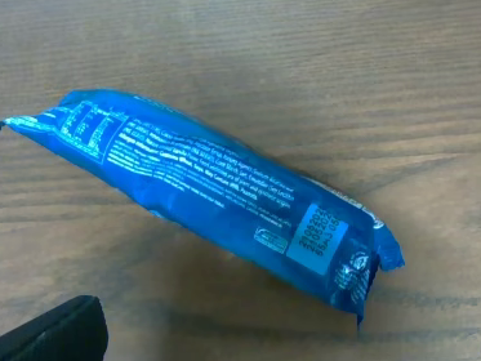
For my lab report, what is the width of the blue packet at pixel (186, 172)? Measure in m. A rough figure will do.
0.04 m
